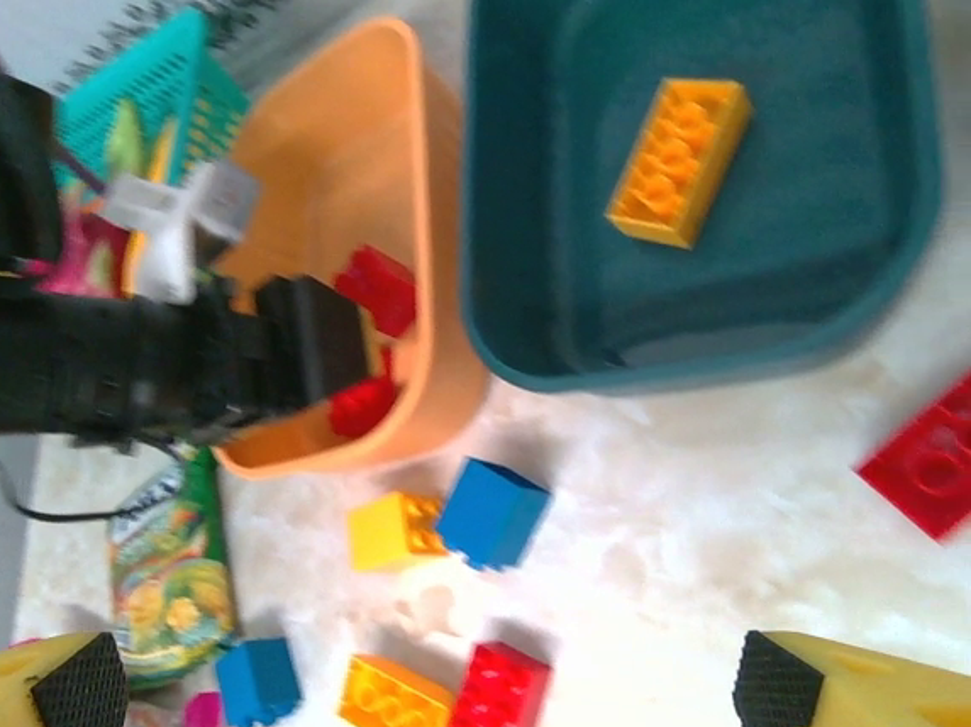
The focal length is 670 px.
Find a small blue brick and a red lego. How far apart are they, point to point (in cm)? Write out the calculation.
Small blue brick: at (493, 507), depth ≈ 29.0 cm
Red lego: at (499, 707), depth ≈ 28.3 cm
Difference across the image ≈ 8.4 cm
Depth difference = 29.0 - 28.3 = 0.7 cm
Straight-line distance = √(difference across the image² + depth difference²) = √(8.4² + 0.7²) = 8.4 cm
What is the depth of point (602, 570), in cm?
28.7
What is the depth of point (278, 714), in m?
0.376
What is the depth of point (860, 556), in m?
0.230
